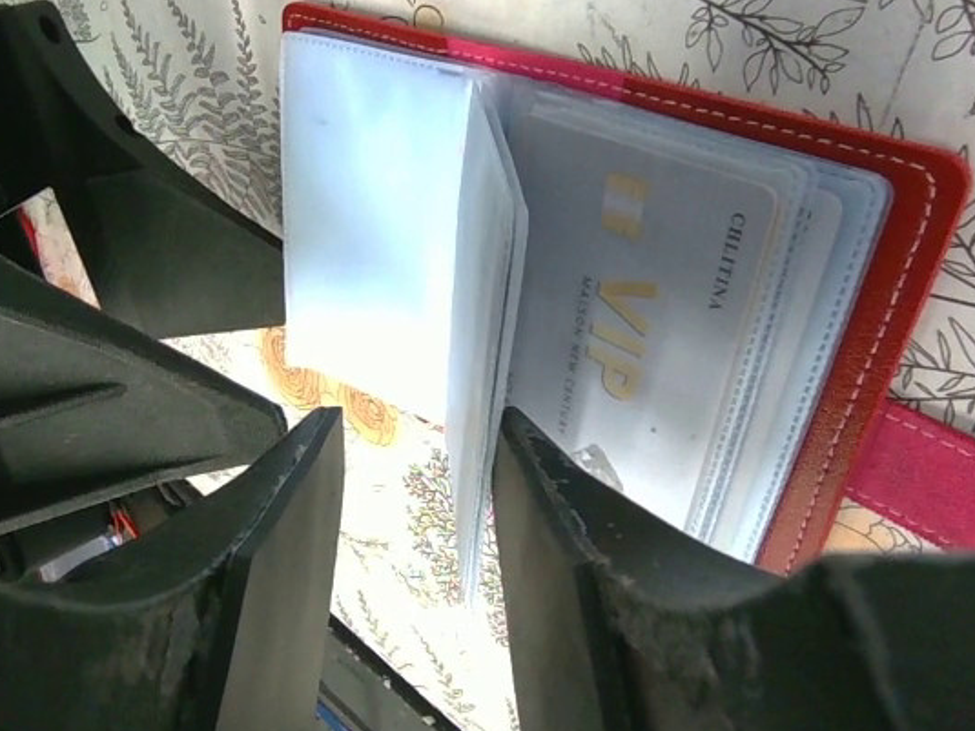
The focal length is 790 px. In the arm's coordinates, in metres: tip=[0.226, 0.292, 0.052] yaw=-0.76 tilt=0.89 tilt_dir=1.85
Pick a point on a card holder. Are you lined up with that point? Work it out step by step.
Card holder: pixel (472, 152)
Where the gripper would land if it went straight down: (539, 357)
Error right in the image ≈ -0.020 m
Error up in the image ≈ 0.042 m
Image right, in the arm's axes = (cos(yaw), sin(yaw)) = (cos(-0.76), sin(-0.76)) = (0.725, -0.689)
Image up, in the arm's axes = (-sin(yaw), cos(yaw)) = (0.689, 0.725)
Move = error right × image right + error up × image up = -0.020 × (0.725, -0.689) + 0.042 × (0.689, 0.725) = (0.014, 0.044) m
Target = tip + move = (0.226, 0.292) + (0.014, 0.044) = (0.240, 0.336) m
Length of the move = √(0.014² + 0.044²) = 0.046 m
Lined up (within 0.02 m)? 0.046 ≥ 0.02, so no
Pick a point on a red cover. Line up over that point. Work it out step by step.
Red cover: pixel (924, 170)
Where the gripper would land if it went straight down: (539, 357)
Error right in the image ≈ 0.061 m
Error up in the image ≈ 0.052 m
Image right, in the arm's axes = (cos(yaw), sin(yaw)) = (cos(-0.76), sin(-0.76)) = (0.725, -0.689)
Image up, in the arm's axes = (-sin(yaw), cos(yaw)) = (0.689, 0.725)
Move = error right × image right + error up × image up = 0.061 × (0.725, -0.689) + 0.052 × (0.689, 0.725) = (0.080, -0.004) m
Target = tip + move = (0.226, 0.292) + (0.080, -0.004) = (0.306, 0.288) m
Length of the move = √(0.080² + (-0.004)²) = 0.080 m
Already lined up (within 0.02 m)? 0.080 ≥ 0.02, so no
